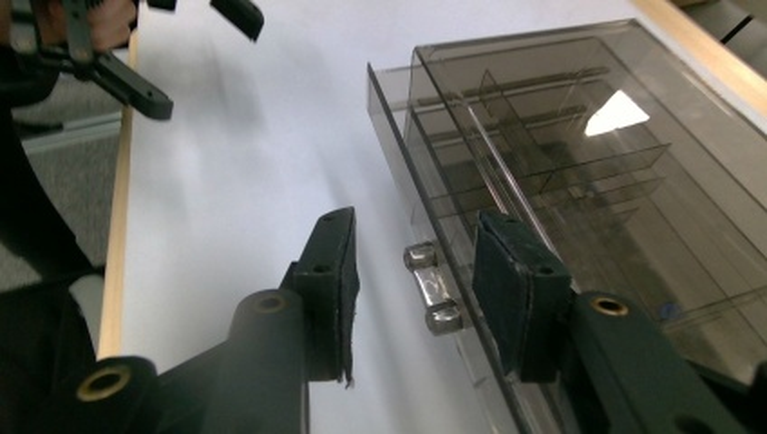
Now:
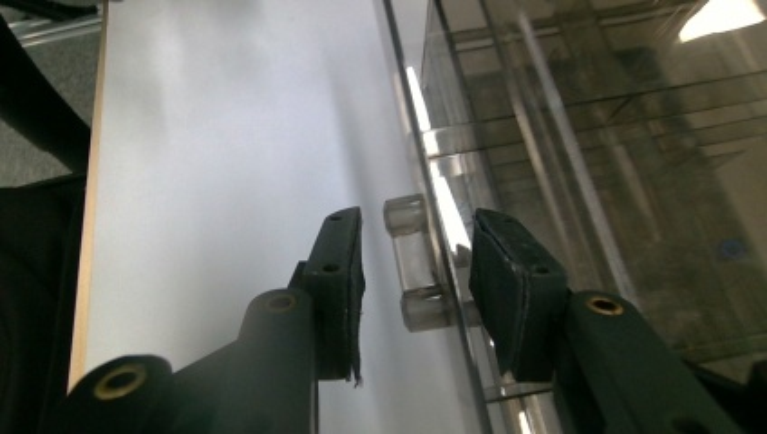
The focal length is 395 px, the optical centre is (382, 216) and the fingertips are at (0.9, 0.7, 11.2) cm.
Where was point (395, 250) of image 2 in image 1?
[416, 279]
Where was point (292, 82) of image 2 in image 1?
[294, 178]
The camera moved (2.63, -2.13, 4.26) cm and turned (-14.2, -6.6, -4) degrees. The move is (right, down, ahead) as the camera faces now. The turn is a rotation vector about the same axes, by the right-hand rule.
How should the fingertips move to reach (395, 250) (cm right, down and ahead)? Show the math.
Match in image 1: (416, 279)
Lens distortion: small
Without the rotation = (416, 279) rotated by (14.2, 6.6, 4) degrees = (461, 185)
Parallax in x = 461 - 395 = 66 px
Pixels from centre = 461 - 382 = 79 px
Depth = (focal length * move right - pixels from centre * move ahead) / parallax = (395 * 2.63 - 79 * 4.26) / 66 = (1038.85 - 336.54) / 66 = 702.31 / 66 = 10.6 cm
Right of the camera = (x - centre x) * depth / focal length = (395 - 382) * 10.6 / 395 = 0.3 cm
Down from the camera = (y - centre y) * depth / focal length = (250 - 216) * 10.6 / 395 = 0.9 cm
Offset = (right, down, depth) - fingertips = (0.3, 0.9, 10.6) - (0.9, 0.7, 11.2) = (-0.6, 0.2, -0.6) cm
If I closed now, would that point be between the fingertips? yes
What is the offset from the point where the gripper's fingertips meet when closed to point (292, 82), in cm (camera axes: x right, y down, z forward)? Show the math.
Match in image 1: (294, 178)
Lens distortion: small
Without the rotation = (294, 178) rotated by (14.2, 6.6, 4) degrees = (344, 71)
Parallax in x = 344 - 292 = 52 px
Pixels from centre = 344 - 382 = -38 px
Depth = (focal length * move right - pixels from centre * move ahead) / parallax = (395 * 2.63 - (-38) * 4.26) / 52 = (1038.85 - (-161.88)) / 52 = 1200.73 / 52 = 23.1 cm
Right of the camera = (x - centre x) * depth / focal length = (292 - 382) * 23.1 / 395 = -5.3 cm
Down from the camera = (y - centre y) * depth / focal length = (82 - 216) * 23.1 / 395 = -7.8 cm
Offset = (right, down, depth) - fingertips = (-5.3, -7.8, 23.1) - (0.9, 0.7, 11.2) = (-6.2, -8.5, 11.9) cm
If I closed now, would that point be between the fingertips? no
